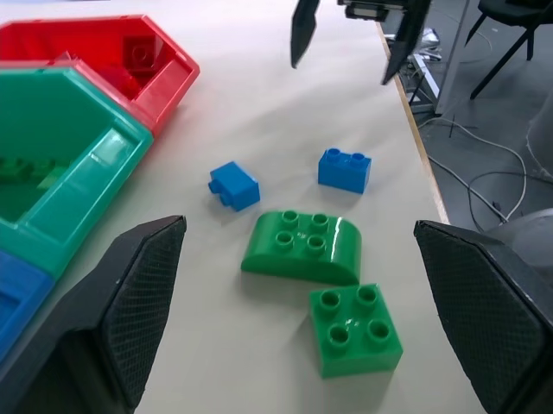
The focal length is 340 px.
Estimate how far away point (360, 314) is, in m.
0.148
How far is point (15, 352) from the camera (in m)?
0.169
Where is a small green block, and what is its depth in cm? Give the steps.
Position in the image: (354, 329)
Opposite edges: (349, 286), (364, 373)
Size in the image = √((364 − 349)² + (373 − 286)²) = 88 px
Actual size ≈ 3.8 cm
Depth = focal length × actual size ÷ size in the image = 340 × 3.8 ÷ 88 = 14.7 cm
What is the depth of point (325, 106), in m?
0.322
